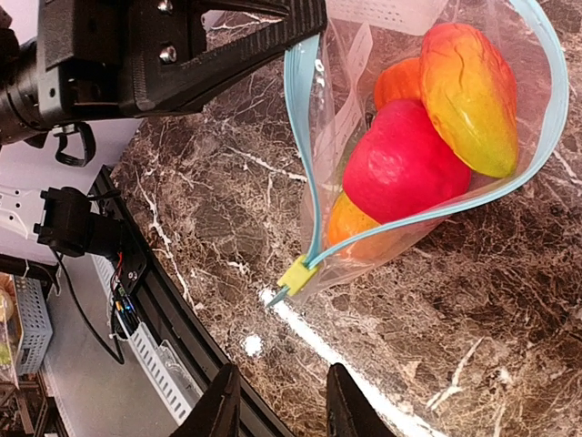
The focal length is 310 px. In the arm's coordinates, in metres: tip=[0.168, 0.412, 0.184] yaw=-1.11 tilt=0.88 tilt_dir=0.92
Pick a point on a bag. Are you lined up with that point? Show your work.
Bag: pixel (516, 22)
Where the gripper would land if lowered straight down: (384, 338)
Gap right in the image ~ 0.205 m
Gap up in the image ~ 0.299 m
Image right, in the arm's axes = (cos(yaw), sin(yaw)) = (cos(-1.11), sin(-1.11)) = (0.445, -0.896)
Image up, in the arm's axes = (-sin(yaw), cos(yaw)) = (0.896, 0.445)
Move = gap right * image right + gap up * image up = 0.205 * (0.445, -0.896) + 0.299 * (0.896, 0.445) = (0.359, -0.051) m
Goal = tip + move = (0.168, 0.412) + (0.359, -0.051) = (0.527, 0.361) m
Length of the move = sqrt(0.359**2 + (-0.051)**2) = 0.363 m
Lined up (within 0.02 m)? 0.363 >= 0.02, so no
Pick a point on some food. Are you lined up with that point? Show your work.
Food: pixel (467, 82)
Where the gripper would land if lowered straight down: (384, 338)
Gap right in the image ~ 0.081 m
Gap up in the image ~ 0.116 m
Image right, in the arm's axes = (cos(yaw), sin(yaw)) = (cos(-1.11), sin(-1.11)) = (0.445, -0.896)
Image up, in the arm's axes = (-sin(yaw), cos(yaw)) = (0.896, 0.445)
Move = gap right * image right + gap up * image up = 0.081 * (0.445, -0.896) + 0.116 * (0.896, 0.445) = (0.140, -0.021) m
Goal = tip + move = (0.168, 0.412) + (0.140, -0.021) = (0.308, 0.391) m
Length of the move = sqrt(0.140**2 + (-0.021)**2) = 0.142 m
Lined up (within 0.02 m)? 0.142 >= 0.02, so no
